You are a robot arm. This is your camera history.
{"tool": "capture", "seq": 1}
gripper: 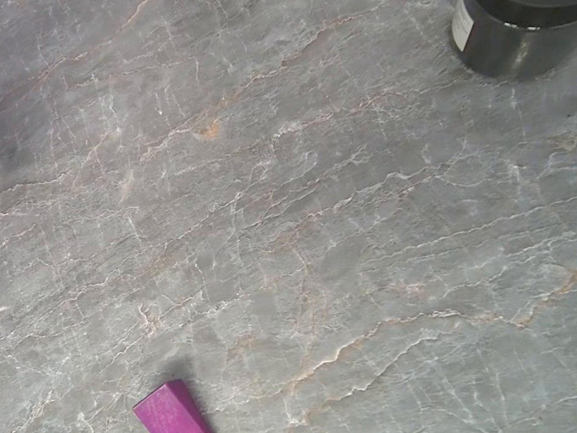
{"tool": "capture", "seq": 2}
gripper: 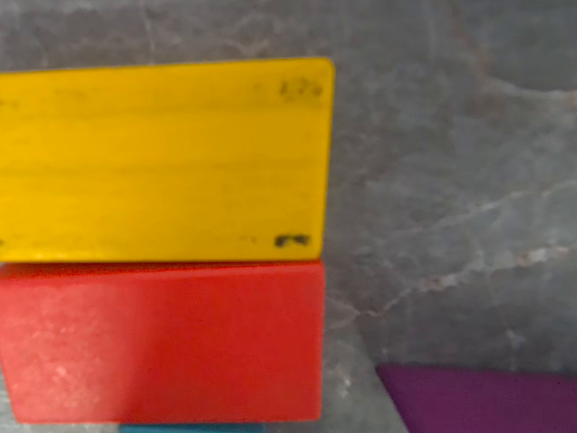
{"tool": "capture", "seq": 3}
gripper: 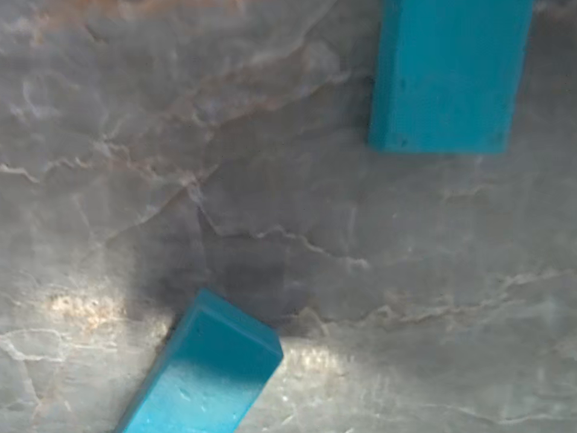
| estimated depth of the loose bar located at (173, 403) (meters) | 0.111 |
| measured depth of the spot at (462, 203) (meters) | 0.136 |
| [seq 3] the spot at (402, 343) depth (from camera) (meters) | 0.140 |
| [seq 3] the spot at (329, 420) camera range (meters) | 0.140 |
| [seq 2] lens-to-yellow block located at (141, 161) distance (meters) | 0.063 |
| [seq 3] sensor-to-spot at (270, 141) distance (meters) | 0.122 |
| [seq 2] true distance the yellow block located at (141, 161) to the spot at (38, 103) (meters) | 0.018 |
